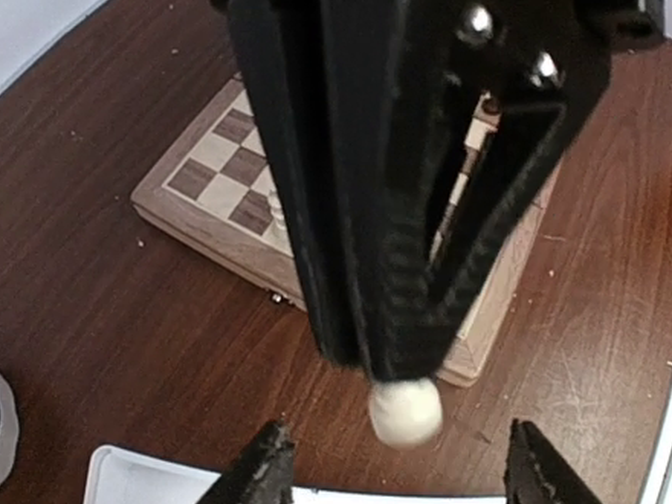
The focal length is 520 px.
Please say if the smooth white plastic tray at (139, 492) is on the left or right of the tool. Reply in plain English. Easy: left.
Which side would I find the checked wooden board at (206, 194) on relative to my fingers, left or right? Reply in plain English. The answer is left.
Along the tool's pointing axis, how far past the tip is the smooth white plastic tray at (139, 492)? Reply in plain English. Approximately 9.0 centimetres.
